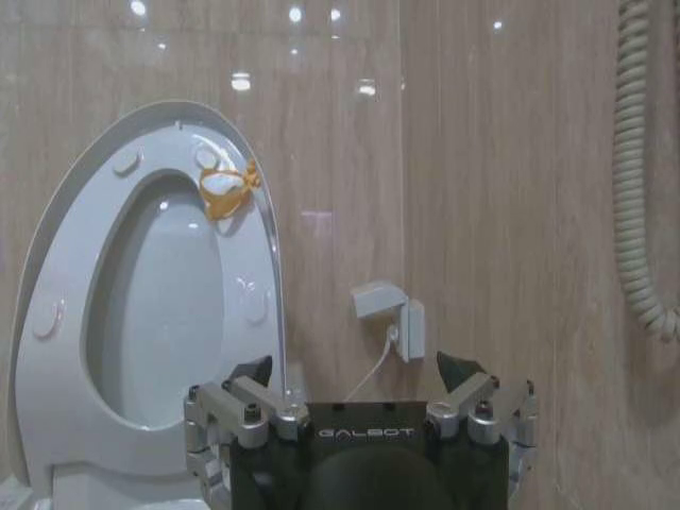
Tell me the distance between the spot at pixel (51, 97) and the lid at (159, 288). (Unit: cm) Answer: 52.8 cm
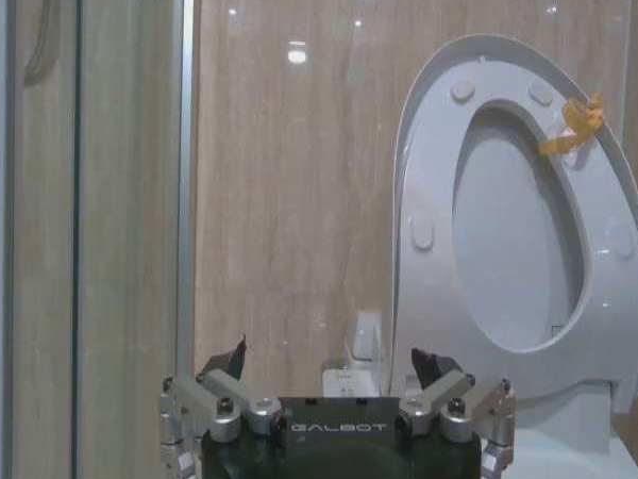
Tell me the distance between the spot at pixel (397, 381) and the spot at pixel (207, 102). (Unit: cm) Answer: 60.5 cm
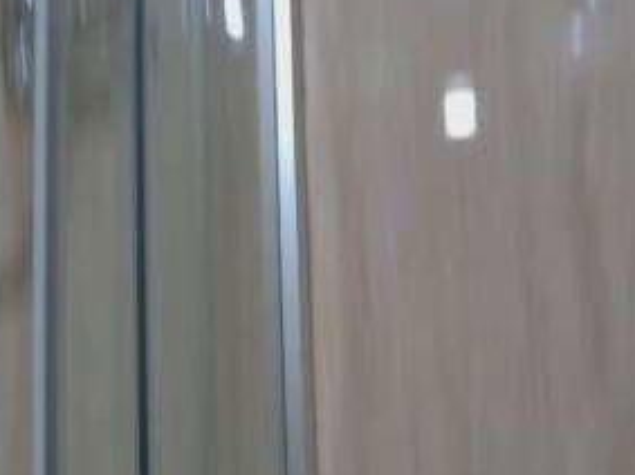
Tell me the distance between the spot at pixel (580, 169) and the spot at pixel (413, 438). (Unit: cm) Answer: 20.1 cm
